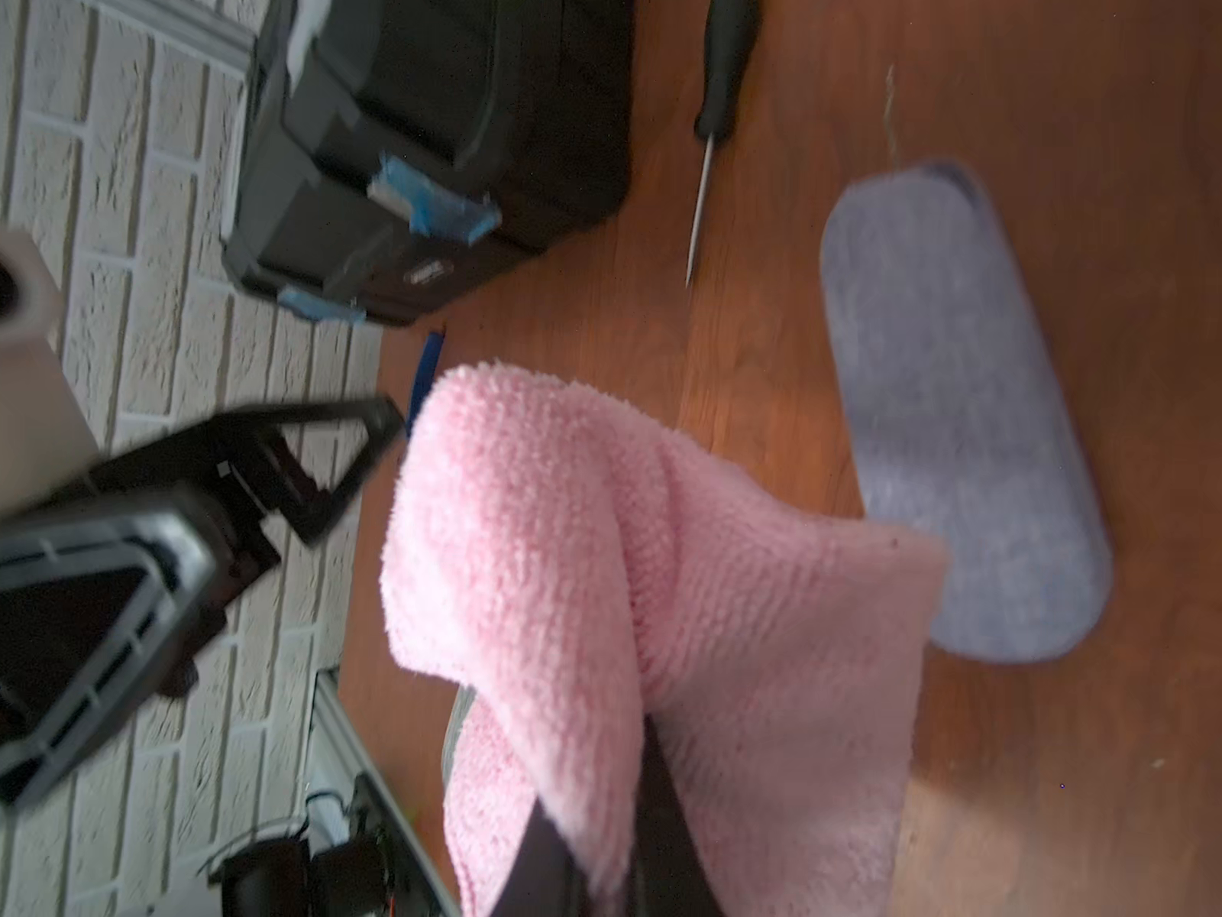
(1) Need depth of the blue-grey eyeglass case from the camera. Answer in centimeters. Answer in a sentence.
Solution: Relative to the camera, the blue-grey eyeglass case sits at a depth of 17 cm.
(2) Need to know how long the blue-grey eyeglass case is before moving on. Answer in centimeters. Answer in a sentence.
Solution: The true length of the blue-grey eyeglass case, not its pixel size, is 16 cm.
